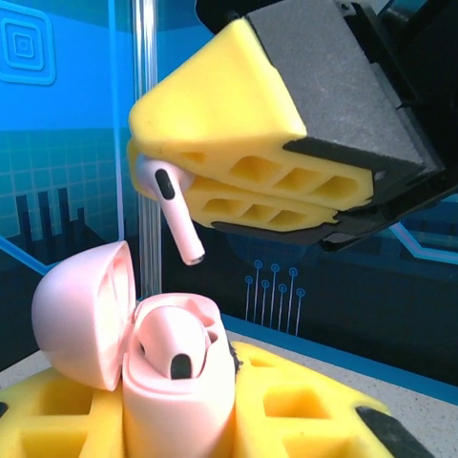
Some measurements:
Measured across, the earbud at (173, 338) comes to 1.3 centimetres.
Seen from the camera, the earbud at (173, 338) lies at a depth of 6.3 centimetres.
